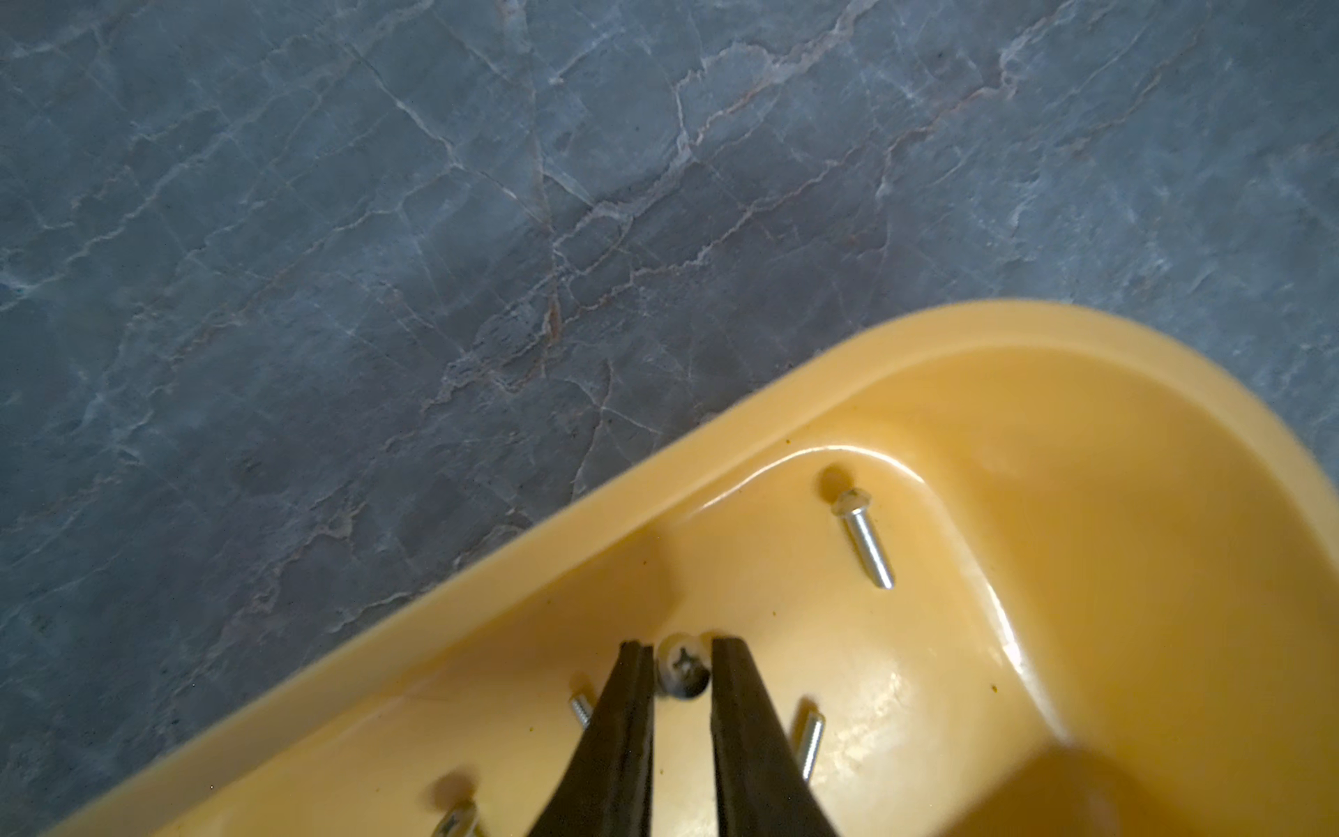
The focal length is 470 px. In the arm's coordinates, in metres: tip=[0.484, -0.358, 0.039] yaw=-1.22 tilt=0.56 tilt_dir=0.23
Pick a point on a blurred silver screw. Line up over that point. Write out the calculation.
Blurred silver screw: at (681, 667)
Spot straight below the gripper: (670, 637)
Error right in the image ≈ 0.002 m
Error up in the image ≈ -0.005 m
Image right, in the arm's axes = (cos(yaw), sin(yaw)) = (cos(-1.22), sin(-1.22)) = (0.344, -0.939)
Image up, in the arm's axes = (-sin(yaw), cos(yaw)) = (0.939, 0.344)
Move = error right * image right + error up * image up = 0.002 * (0.344, -0.939) + (-0.005) * (0.939, 0.344) = (-0.004, -0.004) m
New position = tip + move = (0.484, -0.358) + (-0.004, -0.004) = (0.480, -0.362) m
Distance to move = sqrt((-0.004)^2 + (-0.004)^2) = 0.006 m
Lined up before the move (within 0.02 m)? 0.006 < 0.02, so yes
